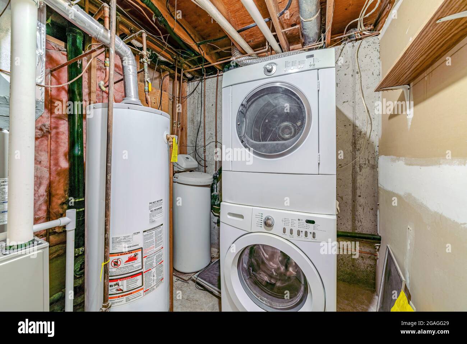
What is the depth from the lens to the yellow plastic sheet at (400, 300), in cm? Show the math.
Edges: (390, 310), (414, 310)
Physical size across the line of sight ≈ 10.4 cm
Apparent size = 414 - 390 = 24 px
Focal length ≈ 180 px
Depth = focal length × physical size / apparent size = 180 × 10.4 / 24 = 78.0 cm
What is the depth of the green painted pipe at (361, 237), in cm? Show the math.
Edges: (336, 234), (381, 239)
Physical size across the line of sight ≈ 39.6 cm
Apparent size = √((381 - 336)² + (239 - 234)²) = 45 px
Depth = focal length × physical size / apparent size = 180 × 39.6 / 45 = 158.4 cm
